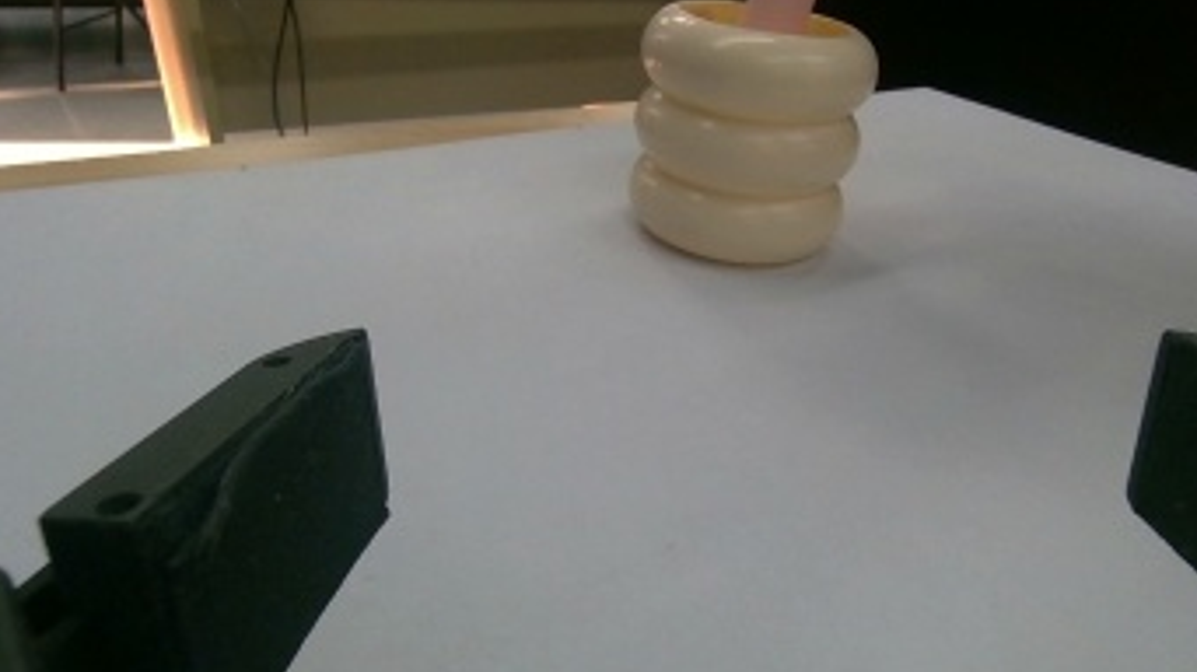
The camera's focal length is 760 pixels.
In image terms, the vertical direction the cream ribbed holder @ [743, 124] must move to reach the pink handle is up.
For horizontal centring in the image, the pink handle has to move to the left.
